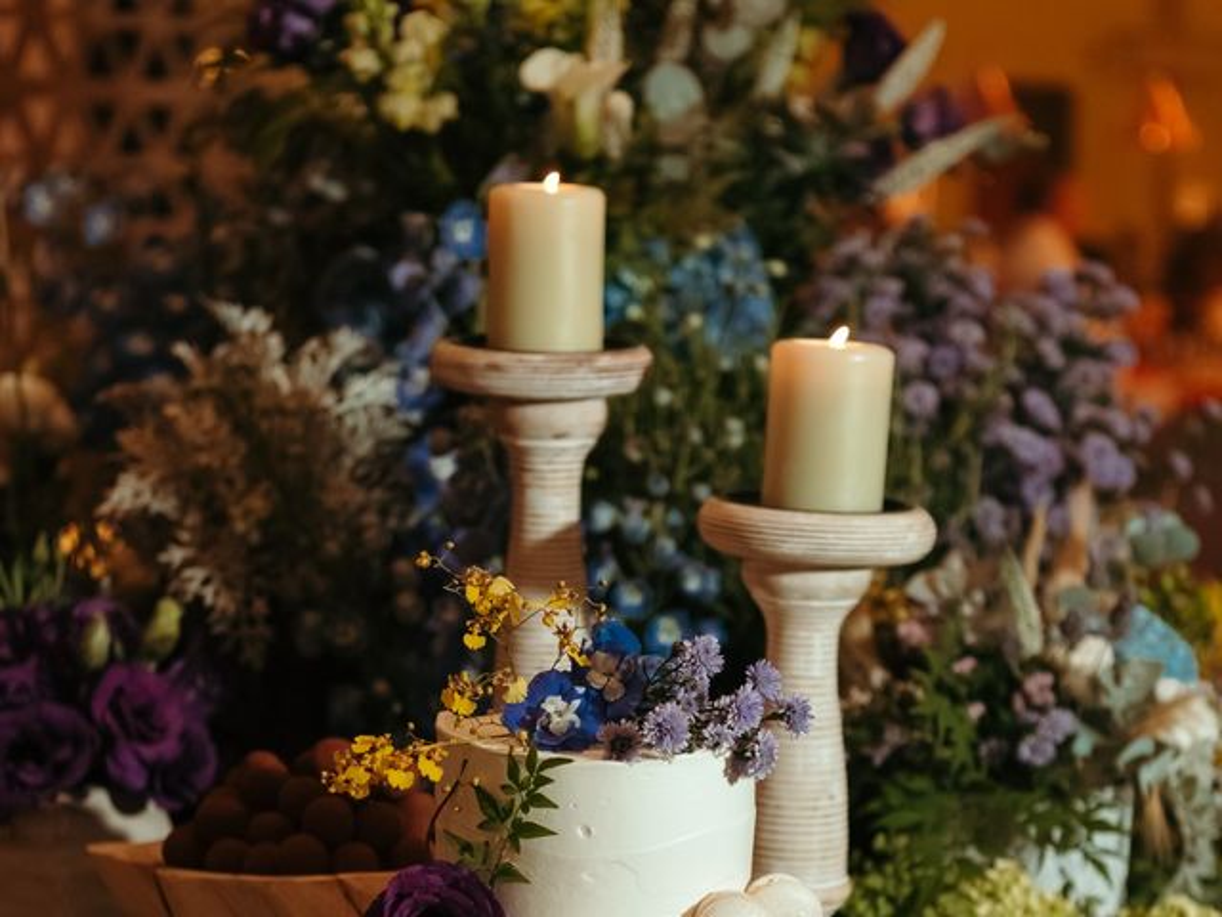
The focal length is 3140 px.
Input: If you measured straight from the ivory pillar candle near 827,425 to the yellow flower sprig near 514,608 with a ruler, what would you get? Round it.
Output: 0.2m
Input: what depth is the white wooden candle holder near 543,459 at
Round it.
Output: 2.1m
Input: What's the distance to the surface at 296,329 from the camera position? Round it.
Output: 2.7m
Input: does the surface at 317,132 exceed 5.4m in distance from the camera
Output: No
Input: Looking at this photo, what's the depth of the ivory pillar candle near 827,425? Round it.
Output: 1.9m
